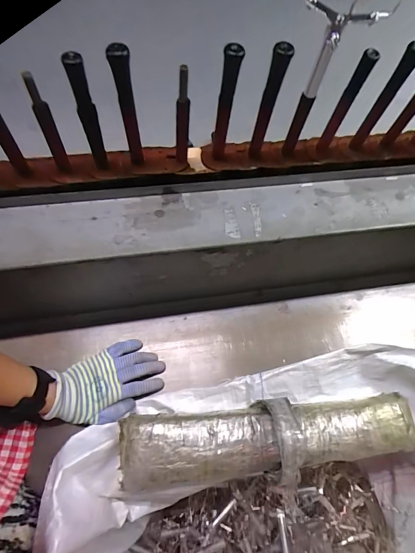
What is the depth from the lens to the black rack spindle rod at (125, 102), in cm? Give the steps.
Opposite edges: (114, 42), (143, 164)
Real size across the line of sight ≈ 14.5 cm
Size in pixels = √((143 − 114)² + (164 − 42)²) = 125 px
Focal length ≈ 320 px
Distance = focal length × real size / size in pixels = 320 × 14.5 / 125 = 37.1 cm
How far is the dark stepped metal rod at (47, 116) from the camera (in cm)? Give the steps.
Opposite edges: (24, 71), (68, 173)
Real size across the line of sight ≈ 12.4 cm
Size in pixels = √((68 − 24)² + (173 − 71)²) = 111 px
Distance = focal length × real size / size in pixels = 320 × 12.4 / 111 = 35.7 cm
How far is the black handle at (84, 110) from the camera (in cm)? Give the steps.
Opposite edges: (68, 51), (105, 169)
Real size across the line of sight ≈ 13.8 cm
Size in pixels = √((105 − 68)² + (169 − 51)²) = 124 px
Distance = focal length × real size / size in pixels = 320 × 13.8 / 124 = 35.6 cm
